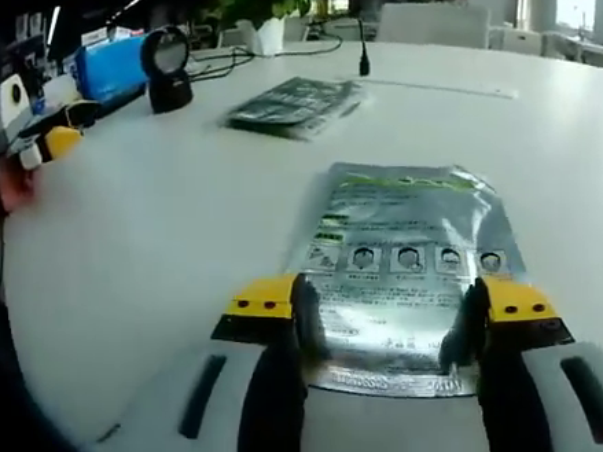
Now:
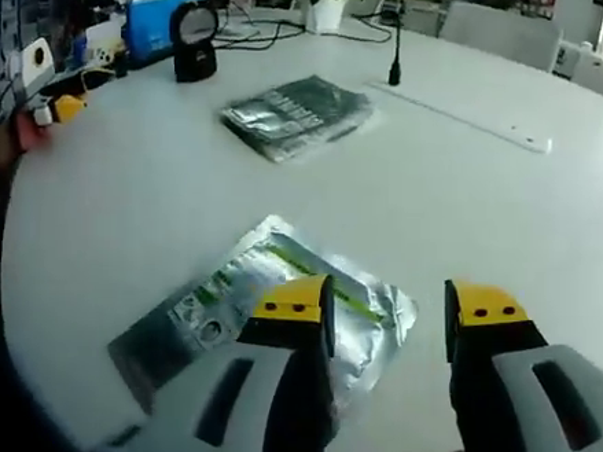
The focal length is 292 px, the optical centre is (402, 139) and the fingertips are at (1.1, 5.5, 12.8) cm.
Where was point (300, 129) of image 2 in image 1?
[312, 112]
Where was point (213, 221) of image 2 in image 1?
[271, 200]
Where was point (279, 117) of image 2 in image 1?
[288, 107]
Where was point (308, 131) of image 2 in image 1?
[320, 112]
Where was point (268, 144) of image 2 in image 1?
[292, 126]
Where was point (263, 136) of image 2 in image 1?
[282, 122]
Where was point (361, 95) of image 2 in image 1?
[350, 82]
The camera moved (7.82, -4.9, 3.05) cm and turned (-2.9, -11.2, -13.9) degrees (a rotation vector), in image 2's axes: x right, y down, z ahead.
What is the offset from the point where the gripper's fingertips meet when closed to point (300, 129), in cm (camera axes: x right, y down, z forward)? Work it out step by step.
Match in image 1: (312, 112)
Lens distortion: small
With the camera's turn undone = (312, 112) rotated by (2.9, 11.2, 13.9) degrees = (381, 85)
Disparity in x = 381 − 300 = 81 px
Pixels from centre = 381 − 402 = -21 px
Depth = (focal length × move right − pixels from centre × move ahead) / disparity = (292 × 7.82 − (-21) × 3.05) / 81 = (2283.44 − (-64.05)) / 81 = 2347.49 / 81 = 29.0 cm
Right of the camera ≈ -10.6 cm
Down from the camera ≈ -1.0 cm
From the fingertips = (right, down, depth) − fingertips = (-10.6, -1.0, 29.0) − (1.1, 5.5, 12.8) = (-11.7, -6.5, 16.2) cm
Between the fingers? no
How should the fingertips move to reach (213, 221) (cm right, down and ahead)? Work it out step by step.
Match in image 1: (271, 200)
Lens distortion: too large to triangulate
Depth ≈ 16.8 cm
Right of the camera ≈ -13.3 cm
Down from the camera ≈ 5.8 cm
From the fingertips = (right, down, depth) − fingertips = (-13.3, 5.8, 16.8) − (1.1, 5.5, 12.8) = (-14.4, 0.3, 4.0) cm
Between the fingers? no
